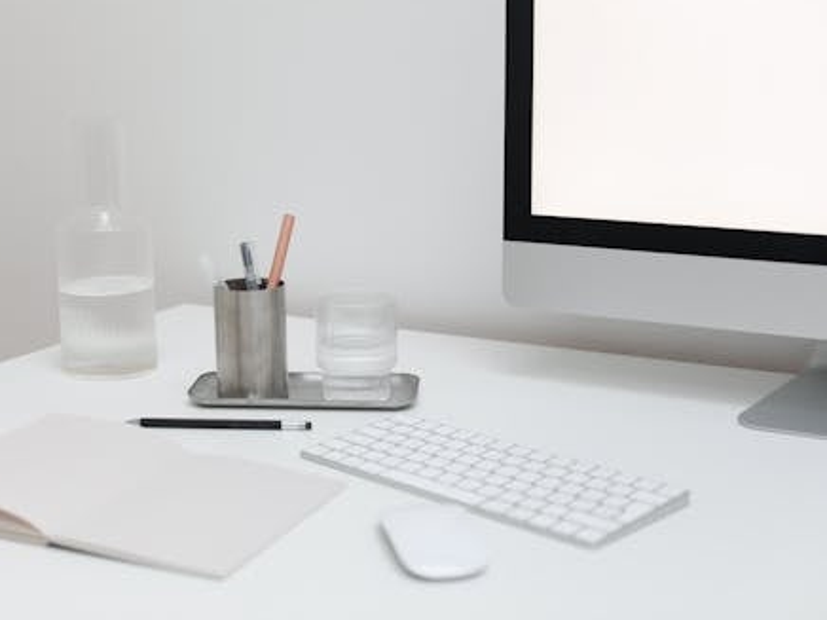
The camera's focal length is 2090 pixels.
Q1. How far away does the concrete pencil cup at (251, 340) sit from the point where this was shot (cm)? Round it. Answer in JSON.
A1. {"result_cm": 172}

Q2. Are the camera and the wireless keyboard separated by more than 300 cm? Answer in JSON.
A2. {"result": false}

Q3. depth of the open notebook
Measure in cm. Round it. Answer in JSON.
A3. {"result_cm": 148}

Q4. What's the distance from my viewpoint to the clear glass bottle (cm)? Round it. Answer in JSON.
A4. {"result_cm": 188}

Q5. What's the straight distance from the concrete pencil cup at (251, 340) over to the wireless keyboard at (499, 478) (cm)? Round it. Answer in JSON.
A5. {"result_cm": 30}

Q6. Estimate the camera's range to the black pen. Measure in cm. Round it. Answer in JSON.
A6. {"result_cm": 164}

